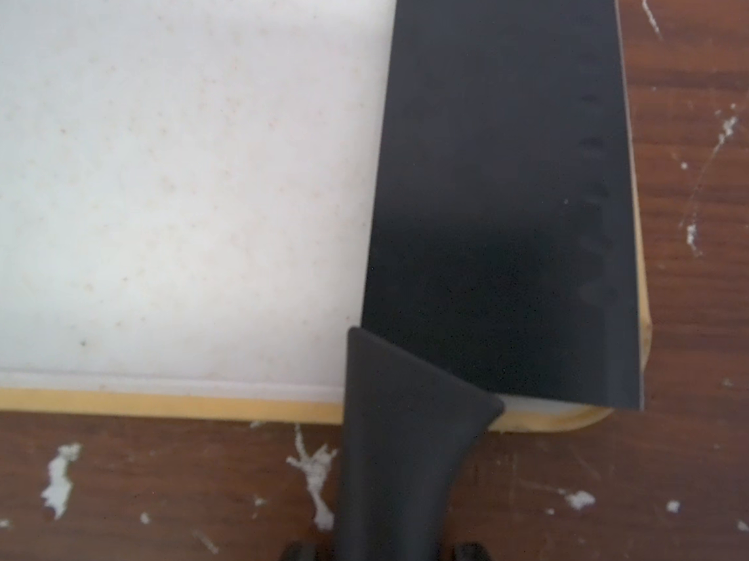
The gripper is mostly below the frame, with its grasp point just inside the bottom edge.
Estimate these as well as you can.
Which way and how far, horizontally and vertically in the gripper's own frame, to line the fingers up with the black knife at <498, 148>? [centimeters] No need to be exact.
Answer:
3 centimeters to the right, 7 centimeters up.
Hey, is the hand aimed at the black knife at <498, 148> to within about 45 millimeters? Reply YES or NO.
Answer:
NO.
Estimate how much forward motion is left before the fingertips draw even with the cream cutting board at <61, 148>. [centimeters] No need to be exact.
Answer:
About 6 centimeters.
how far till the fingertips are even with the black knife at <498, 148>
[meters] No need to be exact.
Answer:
About 0.06 meters.
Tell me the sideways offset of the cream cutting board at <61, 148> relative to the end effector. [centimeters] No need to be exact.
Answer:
8 centimeters to the left.
